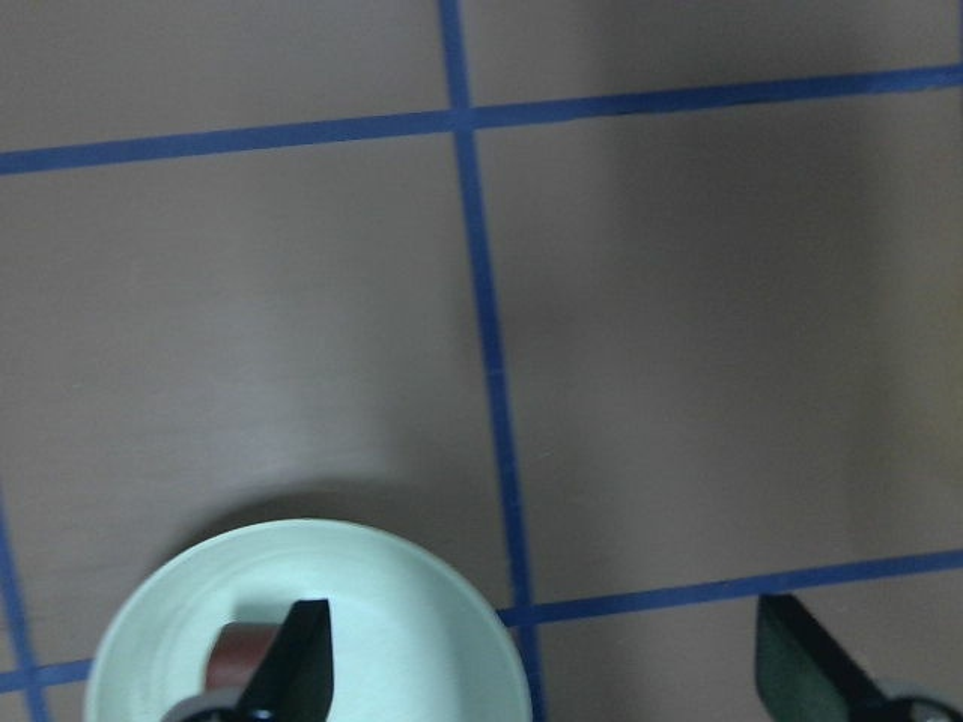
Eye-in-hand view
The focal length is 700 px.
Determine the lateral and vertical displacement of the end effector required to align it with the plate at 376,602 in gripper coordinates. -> 6.5 centimetres to the left; 7.6 centimetres down
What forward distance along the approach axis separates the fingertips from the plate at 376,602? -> 16.8 centimetres
